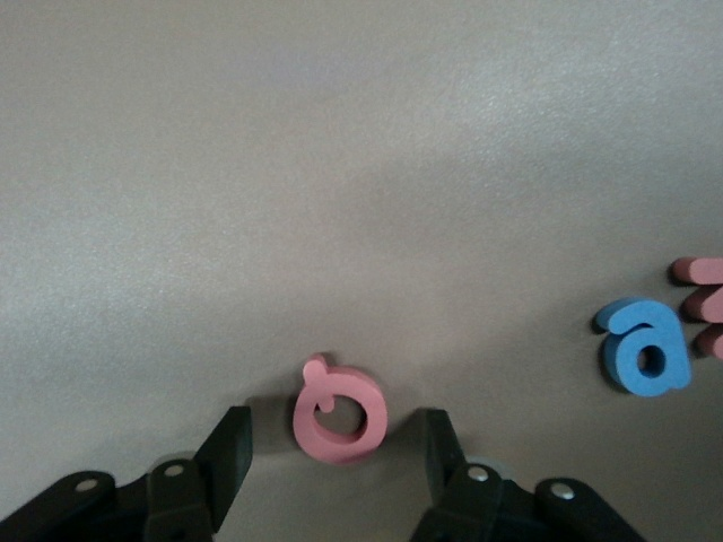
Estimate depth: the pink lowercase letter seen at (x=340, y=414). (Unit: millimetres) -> 155
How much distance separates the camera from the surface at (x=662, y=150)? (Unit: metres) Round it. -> 0.14
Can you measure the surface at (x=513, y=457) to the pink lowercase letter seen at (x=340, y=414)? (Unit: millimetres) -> 64
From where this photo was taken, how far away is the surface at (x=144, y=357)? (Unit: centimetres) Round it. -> 15
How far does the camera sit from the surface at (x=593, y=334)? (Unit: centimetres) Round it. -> 15
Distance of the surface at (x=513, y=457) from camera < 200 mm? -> yes
